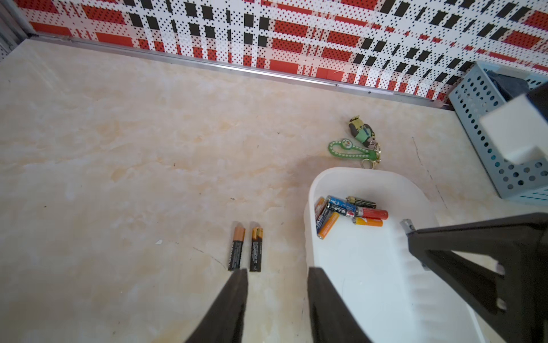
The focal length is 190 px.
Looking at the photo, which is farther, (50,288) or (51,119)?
(51,119)

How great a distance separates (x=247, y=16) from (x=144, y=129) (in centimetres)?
27.9

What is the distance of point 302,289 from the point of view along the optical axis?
236mm

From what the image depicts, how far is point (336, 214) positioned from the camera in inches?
11.03

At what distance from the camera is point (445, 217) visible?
0.323 metres

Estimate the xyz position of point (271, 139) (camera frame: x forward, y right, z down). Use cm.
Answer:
(33.8, -0.8, -4.9)

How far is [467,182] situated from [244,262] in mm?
436

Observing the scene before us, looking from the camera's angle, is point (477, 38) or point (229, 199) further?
point (477, 38)

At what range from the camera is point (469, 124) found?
433 millimetres

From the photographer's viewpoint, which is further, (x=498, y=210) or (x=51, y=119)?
(x=498, y=210)

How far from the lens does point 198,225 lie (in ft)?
0.828

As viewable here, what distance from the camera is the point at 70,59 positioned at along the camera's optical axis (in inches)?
13.66

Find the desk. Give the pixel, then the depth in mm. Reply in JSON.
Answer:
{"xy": [118, 177], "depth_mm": 264}

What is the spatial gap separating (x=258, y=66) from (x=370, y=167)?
332 mm

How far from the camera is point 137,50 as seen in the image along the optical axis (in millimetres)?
414

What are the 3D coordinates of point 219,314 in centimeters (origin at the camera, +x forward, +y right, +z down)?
(6.5, -1.9, 4.6)

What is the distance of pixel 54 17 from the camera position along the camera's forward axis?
14.73 inches

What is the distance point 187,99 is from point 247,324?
0.338 m
